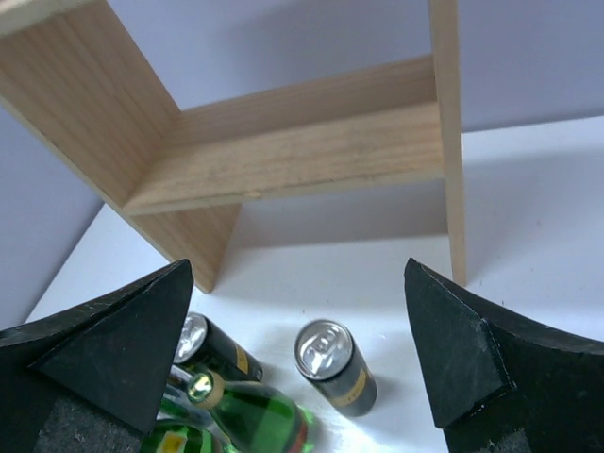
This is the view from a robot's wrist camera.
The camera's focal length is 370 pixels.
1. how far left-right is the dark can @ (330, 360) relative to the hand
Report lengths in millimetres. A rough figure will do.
Right by 23 millimetres.
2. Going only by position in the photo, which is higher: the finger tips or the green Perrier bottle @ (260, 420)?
The finger tips.
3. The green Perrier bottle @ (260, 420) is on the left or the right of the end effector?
Left.
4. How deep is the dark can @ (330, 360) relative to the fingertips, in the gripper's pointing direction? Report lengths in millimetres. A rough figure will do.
32 millimetres.
